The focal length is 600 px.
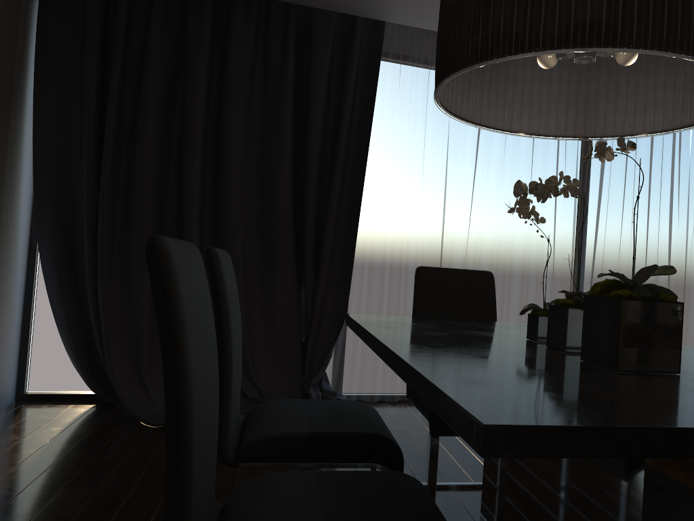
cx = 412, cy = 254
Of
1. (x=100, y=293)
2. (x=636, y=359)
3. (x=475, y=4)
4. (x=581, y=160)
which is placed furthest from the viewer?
(x=581, y=160)

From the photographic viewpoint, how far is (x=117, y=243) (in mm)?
3506

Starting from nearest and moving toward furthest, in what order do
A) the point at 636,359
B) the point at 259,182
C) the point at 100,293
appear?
1. the point at 636,359
2. the point at 100,293
3. the point at 259,182

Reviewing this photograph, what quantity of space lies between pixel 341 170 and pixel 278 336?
3.78 ft

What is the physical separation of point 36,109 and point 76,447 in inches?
76.2

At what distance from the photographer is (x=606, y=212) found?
477 centimetres

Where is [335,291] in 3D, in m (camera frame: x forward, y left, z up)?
(4.00, 0.52, -0.25)

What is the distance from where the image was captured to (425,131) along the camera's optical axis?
428 centimetres

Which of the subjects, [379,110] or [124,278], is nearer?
[124,278]

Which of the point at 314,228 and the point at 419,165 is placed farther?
the point at 419,165

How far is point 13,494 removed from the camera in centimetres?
223

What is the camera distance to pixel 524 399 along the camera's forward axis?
2.85 ft

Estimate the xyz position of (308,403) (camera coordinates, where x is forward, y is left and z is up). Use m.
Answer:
(1.91, 0.34, -0.48)

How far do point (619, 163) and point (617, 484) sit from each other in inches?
157

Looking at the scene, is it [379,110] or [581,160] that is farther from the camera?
[581,160]

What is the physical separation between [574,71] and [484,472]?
4.31ft

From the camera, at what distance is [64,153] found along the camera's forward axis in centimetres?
354

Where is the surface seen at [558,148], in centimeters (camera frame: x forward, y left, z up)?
(460, -112, 81)

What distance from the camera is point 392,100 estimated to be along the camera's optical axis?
4.20 metres

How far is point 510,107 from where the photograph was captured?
170 cm

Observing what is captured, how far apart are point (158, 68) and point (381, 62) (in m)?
1.49

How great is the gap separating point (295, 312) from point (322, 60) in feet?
5.39

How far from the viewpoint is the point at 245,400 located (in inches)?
143
